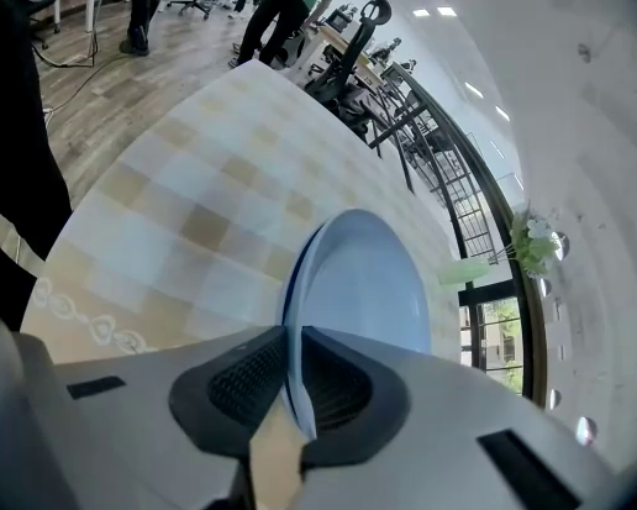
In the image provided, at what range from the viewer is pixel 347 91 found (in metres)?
0.96

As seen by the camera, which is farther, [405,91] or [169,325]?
[405,91]

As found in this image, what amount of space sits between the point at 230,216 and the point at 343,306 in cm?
13.3

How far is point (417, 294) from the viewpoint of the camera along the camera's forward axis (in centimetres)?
23.4

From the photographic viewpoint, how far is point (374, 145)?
1.45 m

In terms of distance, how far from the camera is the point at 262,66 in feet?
0.73

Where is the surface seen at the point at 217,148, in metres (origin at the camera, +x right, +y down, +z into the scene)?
(-0.095, -0.101, 0.145)

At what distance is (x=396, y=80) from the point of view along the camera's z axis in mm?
2860

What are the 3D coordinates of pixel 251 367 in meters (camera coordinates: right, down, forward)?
(-0.029, 0.052, 0.076)

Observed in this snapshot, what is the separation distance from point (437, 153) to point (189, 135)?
4730mm

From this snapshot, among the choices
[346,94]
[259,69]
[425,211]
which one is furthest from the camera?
[346,94]

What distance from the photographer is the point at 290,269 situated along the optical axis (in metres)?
0.17

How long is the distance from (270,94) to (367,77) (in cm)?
185.7

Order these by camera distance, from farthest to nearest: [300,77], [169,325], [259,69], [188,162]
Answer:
[300,77] → [259,69] → [188,162] → [169,325]

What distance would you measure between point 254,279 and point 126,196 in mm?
117

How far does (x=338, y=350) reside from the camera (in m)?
0.09

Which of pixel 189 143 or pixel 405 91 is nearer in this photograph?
pixel 189 143

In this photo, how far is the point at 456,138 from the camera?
0.81 meters

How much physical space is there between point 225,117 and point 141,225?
14.7 centimetres

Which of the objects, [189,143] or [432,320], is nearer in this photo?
[189,143]

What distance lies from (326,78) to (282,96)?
108.3cm

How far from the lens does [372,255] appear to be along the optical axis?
210 millimetres

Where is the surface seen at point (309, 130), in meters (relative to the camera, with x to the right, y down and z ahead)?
(-0.011, -0.190, 0.249)
